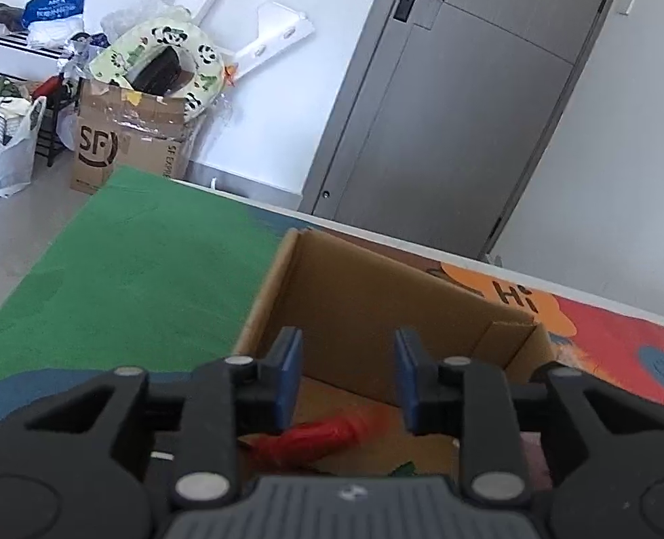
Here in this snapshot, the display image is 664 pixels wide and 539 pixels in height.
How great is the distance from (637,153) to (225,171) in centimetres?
147.3

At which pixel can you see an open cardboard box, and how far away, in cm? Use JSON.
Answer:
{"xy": [378, 302], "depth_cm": 27.4}

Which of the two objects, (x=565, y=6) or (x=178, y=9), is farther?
(x=565, y=6)

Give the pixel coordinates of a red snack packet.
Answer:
(317,437)

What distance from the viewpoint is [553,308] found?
1.718 ft

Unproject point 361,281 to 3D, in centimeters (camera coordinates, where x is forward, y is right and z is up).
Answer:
(27.0, 1.6, -0.7)

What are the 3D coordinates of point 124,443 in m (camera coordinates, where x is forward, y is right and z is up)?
(0.076, -0.035, -0.030)

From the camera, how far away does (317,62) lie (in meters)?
1.683

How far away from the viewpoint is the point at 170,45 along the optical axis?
1338 mm

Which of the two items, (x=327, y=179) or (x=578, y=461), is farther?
(x=327, y=179)

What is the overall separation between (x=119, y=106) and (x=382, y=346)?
4.689 feet

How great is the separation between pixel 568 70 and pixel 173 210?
181.3cm

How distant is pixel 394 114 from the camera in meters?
1.800

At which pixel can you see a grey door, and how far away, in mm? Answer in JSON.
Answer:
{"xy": [500, 37], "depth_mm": 1642}

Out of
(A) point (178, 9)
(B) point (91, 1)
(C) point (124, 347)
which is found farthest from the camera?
(B) point (91, 1)

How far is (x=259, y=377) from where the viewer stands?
0.350 feet

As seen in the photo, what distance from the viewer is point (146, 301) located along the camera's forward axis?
321mm

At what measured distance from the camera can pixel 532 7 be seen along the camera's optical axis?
157.6 cm

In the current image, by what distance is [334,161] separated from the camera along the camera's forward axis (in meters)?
1.892

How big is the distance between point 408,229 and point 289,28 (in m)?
0.947
